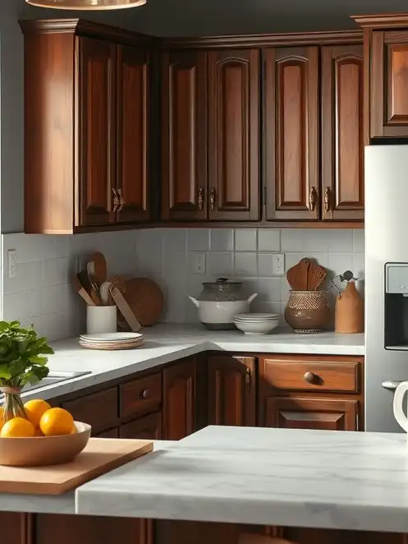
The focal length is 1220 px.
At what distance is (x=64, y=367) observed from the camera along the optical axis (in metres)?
4.48

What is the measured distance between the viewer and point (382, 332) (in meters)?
4.81

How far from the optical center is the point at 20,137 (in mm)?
4948

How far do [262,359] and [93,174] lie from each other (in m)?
1.08

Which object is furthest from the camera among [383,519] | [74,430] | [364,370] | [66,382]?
[364,370]

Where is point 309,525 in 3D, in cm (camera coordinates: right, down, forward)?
(20, 48, 234)

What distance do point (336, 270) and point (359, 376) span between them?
0.82m

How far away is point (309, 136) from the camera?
5.38 metres

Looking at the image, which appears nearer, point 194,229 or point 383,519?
point 383,519

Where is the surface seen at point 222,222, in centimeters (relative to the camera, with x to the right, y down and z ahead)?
(8, -23, 556)

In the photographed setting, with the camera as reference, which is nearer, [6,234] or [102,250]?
[6,234]

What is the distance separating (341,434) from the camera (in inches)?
121

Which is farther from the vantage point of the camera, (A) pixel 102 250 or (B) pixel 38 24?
(A) pixel 102 250

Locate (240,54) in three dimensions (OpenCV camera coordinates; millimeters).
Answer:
(167, -982, 5465)

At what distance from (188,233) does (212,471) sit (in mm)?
3477

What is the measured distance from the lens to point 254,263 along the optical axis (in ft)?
19.5

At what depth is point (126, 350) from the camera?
5033mm

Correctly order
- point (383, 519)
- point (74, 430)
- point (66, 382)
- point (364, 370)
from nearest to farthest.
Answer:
point (383, 519) < point (74, 430) < point (66, 382) < point (364, 370)

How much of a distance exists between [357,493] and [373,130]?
9.27 feet

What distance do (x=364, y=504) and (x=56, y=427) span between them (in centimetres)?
74

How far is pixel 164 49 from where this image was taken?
5576mm

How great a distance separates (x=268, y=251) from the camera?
5917mm

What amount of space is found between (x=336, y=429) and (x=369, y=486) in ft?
9.01
